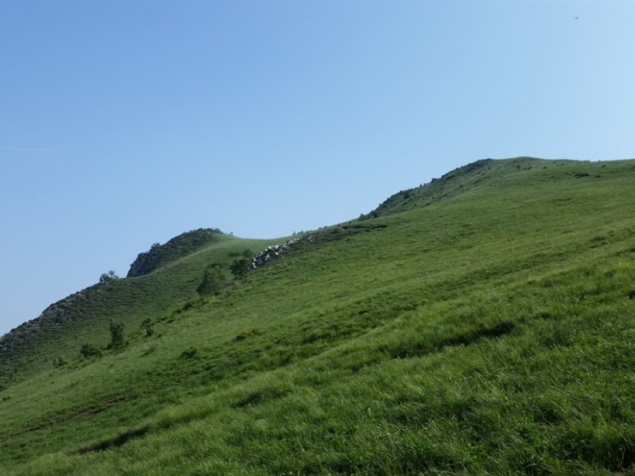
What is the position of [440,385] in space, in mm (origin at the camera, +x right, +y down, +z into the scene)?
(2430, 2933, 9516)

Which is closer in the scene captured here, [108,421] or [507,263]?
[108,421]

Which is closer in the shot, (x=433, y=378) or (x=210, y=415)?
(x=433, y=378)

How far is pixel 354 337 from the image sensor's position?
1912 centimetres

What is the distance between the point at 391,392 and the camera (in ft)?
33.0

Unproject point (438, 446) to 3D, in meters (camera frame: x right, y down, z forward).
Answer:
(1.85, 3.18, 7.33)

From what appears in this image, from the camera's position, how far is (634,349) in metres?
8.75

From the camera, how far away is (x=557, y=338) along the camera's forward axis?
10.4 meters

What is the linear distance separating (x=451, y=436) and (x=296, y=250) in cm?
5467

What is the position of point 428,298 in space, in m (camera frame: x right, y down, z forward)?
(5.04, 2.77, 21.85)

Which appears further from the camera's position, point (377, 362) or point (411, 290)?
point (411, 290)

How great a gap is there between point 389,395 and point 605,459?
14.3 ft

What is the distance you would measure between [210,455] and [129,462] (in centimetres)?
327

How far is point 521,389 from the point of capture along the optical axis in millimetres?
8452

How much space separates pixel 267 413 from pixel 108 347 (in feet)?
133

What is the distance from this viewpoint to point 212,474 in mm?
8943

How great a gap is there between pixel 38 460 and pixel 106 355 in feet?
85.7

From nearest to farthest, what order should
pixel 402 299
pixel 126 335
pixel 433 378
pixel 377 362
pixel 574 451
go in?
pixel 574 451 → pixel 433 378 → pixel 377 362 → pixel 402 299 → pixel 126 335

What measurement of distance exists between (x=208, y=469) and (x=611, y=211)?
40.3 m

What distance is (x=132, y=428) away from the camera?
51.9ft

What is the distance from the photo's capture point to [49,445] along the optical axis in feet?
63.8

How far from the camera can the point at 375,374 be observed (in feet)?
38.3

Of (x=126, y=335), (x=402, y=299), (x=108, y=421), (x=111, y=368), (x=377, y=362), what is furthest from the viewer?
(x=126, y=335)
